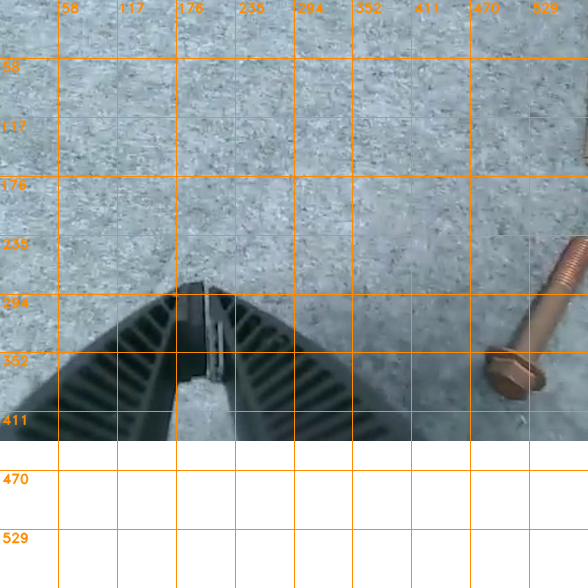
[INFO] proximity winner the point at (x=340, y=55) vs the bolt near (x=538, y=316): The bolt near (x=538, y=316).
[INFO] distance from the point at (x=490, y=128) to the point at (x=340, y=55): 0.07 m.
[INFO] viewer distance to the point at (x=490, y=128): 0.28 m.
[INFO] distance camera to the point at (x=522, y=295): 0.25 m.
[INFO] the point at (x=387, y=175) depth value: 0.26 m.
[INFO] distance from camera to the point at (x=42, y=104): 0.25 m.
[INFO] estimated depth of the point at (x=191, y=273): 0.23 m.
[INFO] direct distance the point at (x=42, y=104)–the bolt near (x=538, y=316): 0.21 m.
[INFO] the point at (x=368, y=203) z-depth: 0.25 m.
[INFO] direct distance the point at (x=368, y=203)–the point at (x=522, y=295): 0.07 m.
